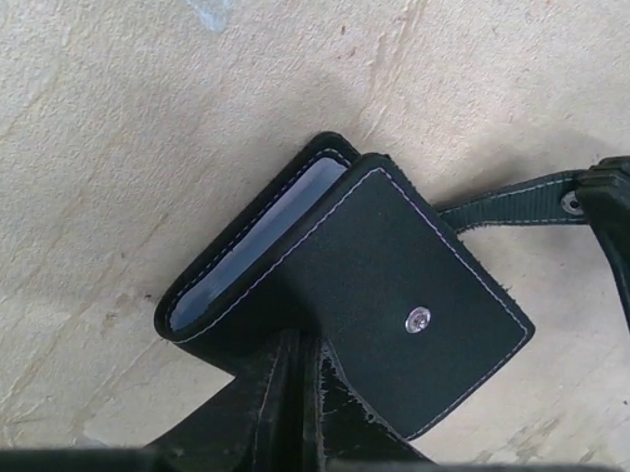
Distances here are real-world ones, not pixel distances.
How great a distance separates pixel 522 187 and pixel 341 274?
7.0 cm

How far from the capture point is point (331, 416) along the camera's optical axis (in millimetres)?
86

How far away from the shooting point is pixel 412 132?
0.522ft

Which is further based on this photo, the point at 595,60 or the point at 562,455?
the point at 562,455

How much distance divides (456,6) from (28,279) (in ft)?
0.432

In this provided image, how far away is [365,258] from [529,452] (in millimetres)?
227

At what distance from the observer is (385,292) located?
0.486 feet

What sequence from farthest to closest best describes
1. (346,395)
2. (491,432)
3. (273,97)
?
(491,432), (273,97), (346,395)

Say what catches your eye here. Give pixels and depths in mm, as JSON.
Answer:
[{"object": "card holder", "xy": [391, 302], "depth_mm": 150}]

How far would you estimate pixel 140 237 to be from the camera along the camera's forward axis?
0.143 meters

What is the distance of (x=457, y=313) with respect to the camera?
0.533 feet

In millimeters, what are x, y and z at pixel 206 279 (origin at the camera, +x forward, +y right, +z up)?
(147, -29, -12)

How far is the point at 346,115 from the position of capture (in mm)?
148

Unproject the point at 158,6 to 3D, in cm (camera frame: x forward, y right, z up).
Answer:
(11.8, -3.4, 4.9)

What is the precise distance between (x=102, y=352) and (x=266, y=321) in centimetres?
5.4

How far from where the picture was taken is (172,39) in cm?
12.2

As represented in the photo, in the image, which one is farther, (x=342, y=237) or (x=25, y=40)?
(x=342, y=237)

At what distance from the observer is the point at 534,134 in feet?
0.584
